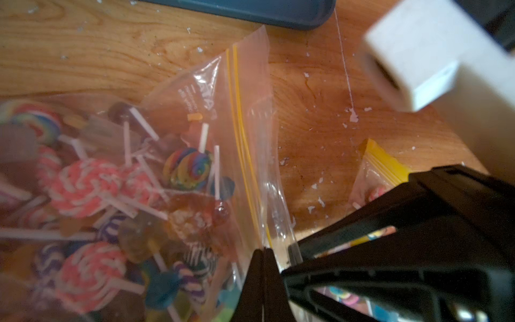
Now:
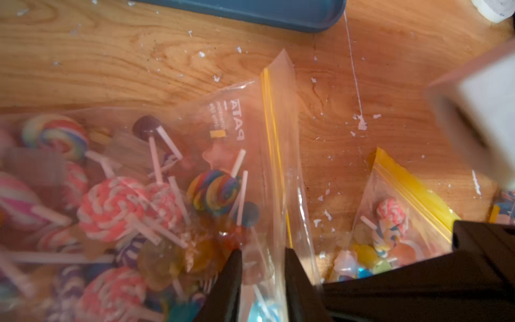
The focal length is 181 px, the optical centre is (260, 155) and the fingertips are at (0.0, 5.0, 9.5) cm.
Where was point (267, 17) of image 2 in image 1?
[260, 14]
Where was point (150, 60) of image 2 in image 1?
[151, 54]
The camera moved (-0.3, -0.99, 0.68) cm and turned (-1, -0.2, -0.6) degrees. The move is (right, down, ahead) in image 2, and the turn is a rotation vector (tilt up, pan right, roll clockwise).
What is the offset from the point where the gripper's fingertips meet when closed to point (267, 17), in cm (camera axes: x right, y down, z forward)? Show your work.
Match in image 1: (260, 14)
Lens distortion: small
With the camera's turn undone = (260, 14) rotated by (1, 0.2, 0.6) degrees = (262, 9)
Disparity in y = 9 - 17 = -8 px, too small to triangulate
Estimated depth ~ 13.4 cm
Right of the camera ~ 0.5 cm
Down from the camera ~ -9.6 cm
From the fingertips = (right, down, depth) - fingertips = (0.5, -9.6, 13.4) - (0.0, 5.0, 9.5) = (0.5, -14.6, 3.9) cm
Would closing now pinch that exact spot? no
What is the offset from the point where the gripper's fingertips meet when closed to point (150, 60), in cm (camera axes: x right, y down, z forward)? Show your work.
Match in image 1: (151, 54)
Lens distortion: small, but non-square pixels can throw off triangulation
Estimated depth ~ 11.3 cm
Right of the camera ~ -6.9 cm
Down from the camera ~ -5.6 cm
From the fingertips = (right, down, depth) - fingertips = (-6.9, -5.6, 11.3) - (0.0, 5.0, 9.5) = (-6.9, -10.6, 1.8) cm
Would closing now pinch that exact spot? no
